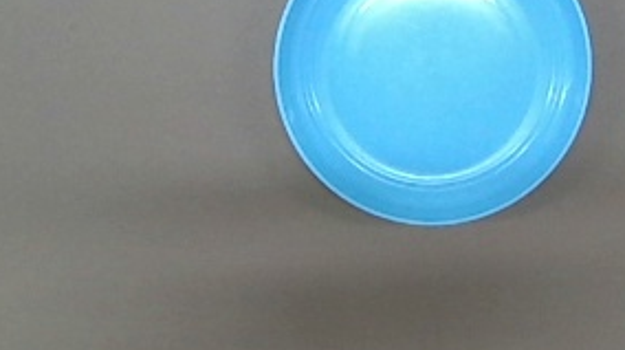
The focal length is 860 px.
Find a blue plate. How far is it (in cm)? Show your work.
Position in the image: (430, 67)
Opposite edges: (273, 67), (590, 67)
Apparent size = 590 - 273 = 317 px
True size ≈ 19.7 cm
Depth = focal length * true size / apparent size = 860 * 19.7 / 317 = 53.4 cm
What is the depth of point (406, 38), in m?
0.547
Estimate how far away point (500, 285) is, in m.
0.571
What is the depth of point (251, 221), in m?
0.570
